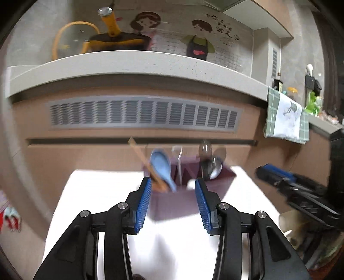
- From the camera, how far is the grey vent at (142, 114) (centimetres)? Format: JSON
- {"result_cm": 31.3}
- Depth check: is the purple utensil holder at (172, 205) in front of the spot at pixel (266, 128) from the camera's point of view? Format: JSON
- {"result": true}
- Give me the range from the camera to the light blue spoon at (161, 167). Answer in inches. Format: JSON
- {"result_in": 10.2}
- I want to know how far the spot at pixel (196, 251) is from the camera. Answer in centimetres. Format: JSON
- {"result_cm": 18.8}
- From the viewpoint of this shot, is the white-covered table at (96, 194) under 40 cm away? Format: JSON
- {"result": true}
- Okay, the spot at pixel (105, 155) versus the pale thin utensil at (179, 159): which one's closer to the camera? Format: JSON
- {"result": "pale thin utensil at (179, 159)"}
